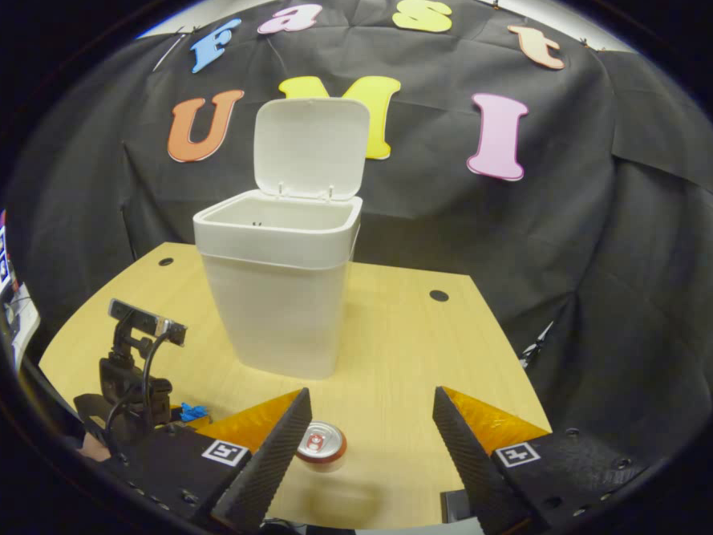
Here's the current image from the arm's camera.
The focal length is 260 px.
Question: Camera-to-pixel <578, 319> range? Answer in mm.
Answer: about 672 millimetres

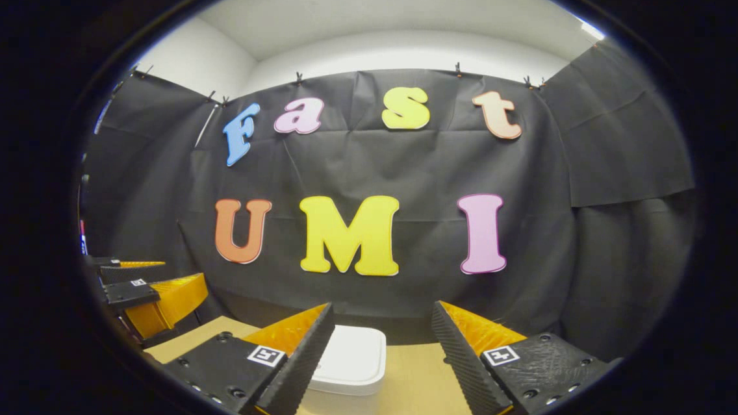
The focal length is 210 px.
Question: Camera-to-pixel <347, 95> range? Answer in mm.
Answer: about 808 millimetres

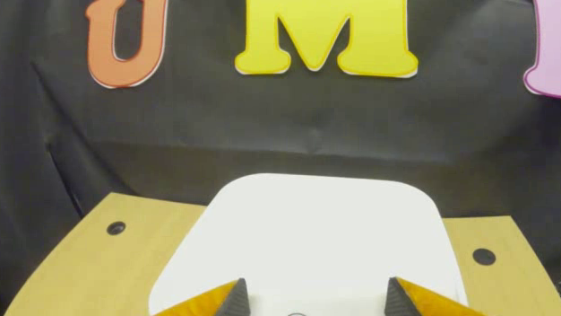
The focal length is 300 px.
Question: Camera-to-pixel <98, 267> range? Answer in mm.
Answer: about 485 millimetres

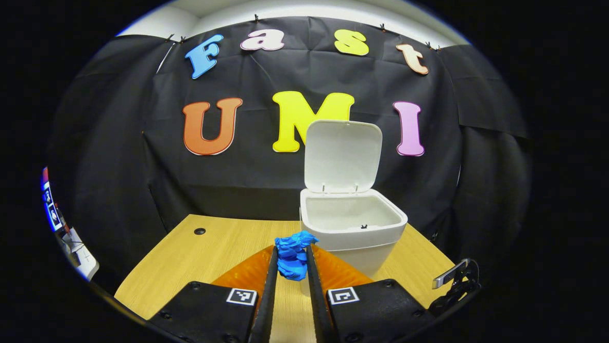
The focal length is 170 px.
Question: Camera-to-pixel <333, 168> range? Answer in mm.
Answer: about 376 millimetres

